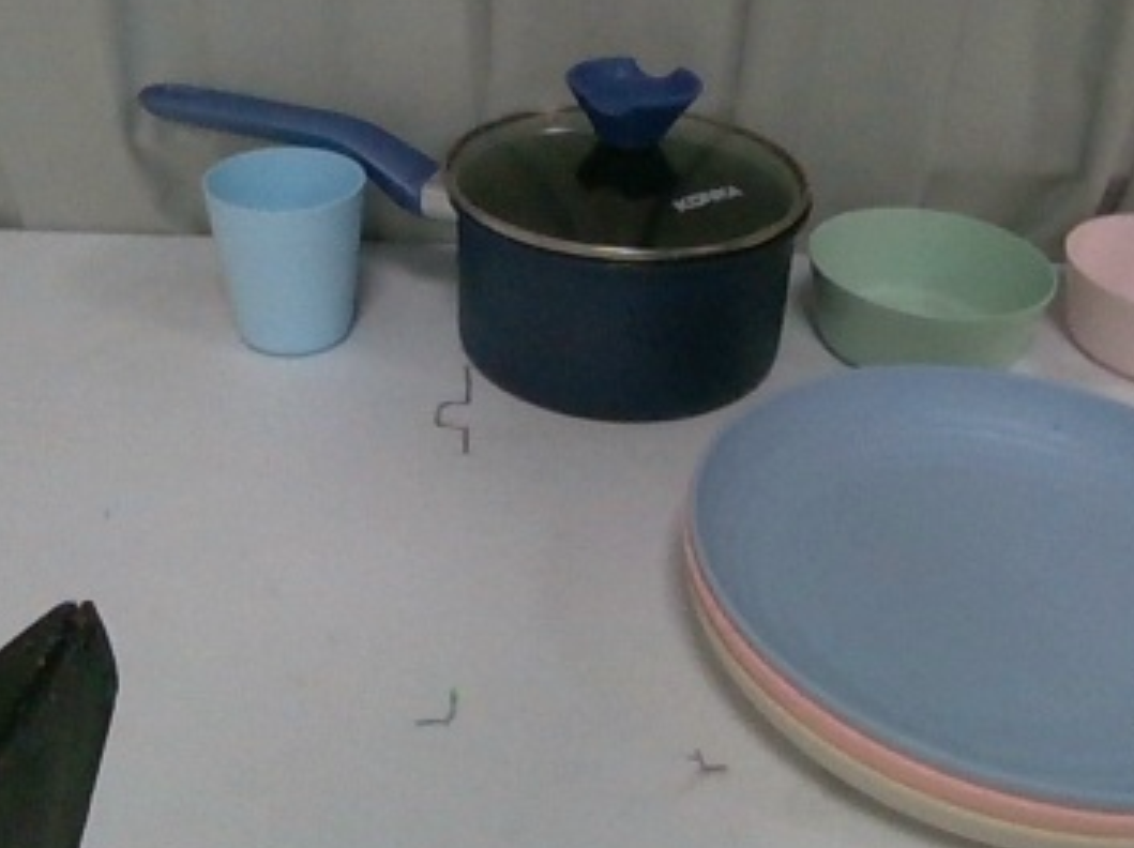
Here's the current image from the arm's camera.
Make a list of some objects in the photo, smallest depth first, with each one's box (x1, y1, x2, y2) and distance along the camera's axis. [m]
- glass pot lid: [447, 109, 810, 260]; 0.566 m
- light blue cup: [202, 148, 366, 357]; 0.573 m
- dark blue saucepan: [141, 58, 810, 421]; 0.614 m
- green bowl: [810, 209, 1057, 366]; 0.677 m

